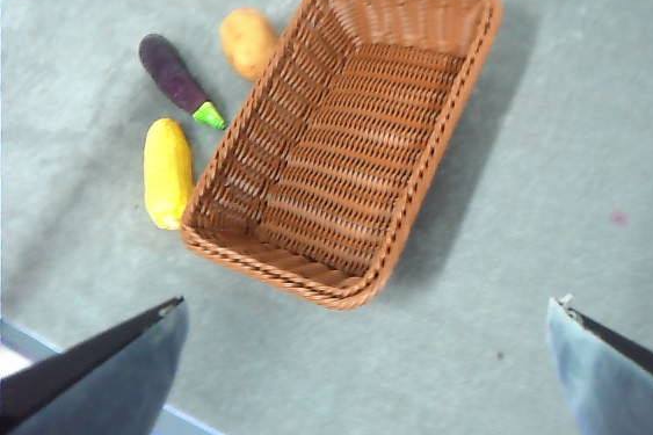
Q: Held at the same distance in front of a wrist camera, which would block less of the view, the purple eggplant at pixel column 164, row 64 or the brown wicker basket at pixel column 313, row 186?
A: the purple eggplant
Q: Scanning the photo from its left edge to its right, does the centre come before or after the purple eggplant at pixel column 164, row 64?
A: after
